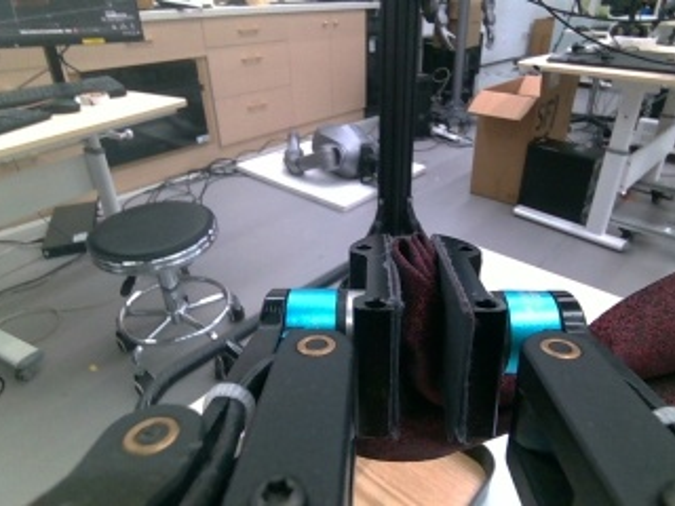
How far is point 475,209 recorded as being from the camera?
219.7cm

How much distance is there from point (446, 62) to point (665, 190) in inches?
74.89

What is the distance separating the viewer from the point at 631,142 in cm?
169.1

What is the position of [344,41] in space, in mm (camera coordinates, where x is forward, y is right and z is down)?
(3110, 55, -1443)

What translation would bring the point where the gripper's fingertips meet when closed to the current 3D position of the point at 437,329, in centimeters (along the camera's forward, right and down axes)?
(-2.3, 0.3, 0.8)

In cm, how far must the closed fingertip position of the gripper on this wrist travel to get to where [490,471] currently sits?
26.9

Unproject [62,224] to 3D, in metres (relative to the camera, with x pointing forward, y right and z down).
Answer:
(2.055, -1.188, -0.123)

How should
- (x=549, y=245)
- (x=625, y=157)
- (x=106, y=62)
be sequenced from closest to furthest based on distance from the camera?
(x=625, y=157) < (x=549, y=245) < (x=106, y=62)

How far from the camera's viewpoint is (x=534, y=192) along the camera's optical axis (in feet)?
6.770

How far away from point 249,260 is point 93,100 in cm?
75.3

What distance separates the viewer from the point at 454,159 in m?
2.816

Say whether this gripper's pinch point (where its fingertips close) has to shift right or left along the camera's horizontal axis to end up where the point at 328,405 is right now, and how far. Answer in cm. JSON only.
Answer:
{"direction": "left", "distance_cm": 1.8}

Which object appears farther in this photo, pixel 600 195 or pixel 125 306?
pixel 600 195

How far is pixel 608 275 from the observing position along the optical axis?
1.678m

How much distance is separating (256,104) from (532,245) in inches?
72.29

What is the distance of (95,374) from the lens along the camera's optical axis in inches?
52.72

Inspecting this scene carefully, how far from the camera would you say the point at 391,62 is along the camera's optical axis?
1244mm

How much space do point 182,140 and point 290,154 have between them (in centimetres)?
61.1

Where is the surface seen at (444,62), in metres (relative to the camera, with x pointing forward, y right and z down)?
(3.451, 0.820, -1.463)

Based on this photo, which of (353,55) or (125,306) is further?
(353,55)

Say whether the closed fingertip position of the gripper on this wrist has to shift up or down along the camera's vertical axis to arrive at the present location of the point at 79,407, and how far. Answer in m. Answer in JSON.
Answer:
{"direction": "down", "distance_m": 0.400}

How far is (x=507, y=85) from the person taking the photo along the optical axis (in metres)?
2.149

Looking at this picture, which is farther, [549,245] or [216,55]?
[216,55]

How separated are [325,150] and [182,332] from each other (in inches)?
51.90

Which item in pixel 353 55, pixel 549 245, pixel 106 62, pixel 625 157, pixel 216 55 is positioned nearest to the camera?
pixel 625 157

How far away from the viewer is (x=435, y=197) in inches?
92.15

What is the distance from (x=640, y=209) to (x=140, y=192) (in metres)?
2.536
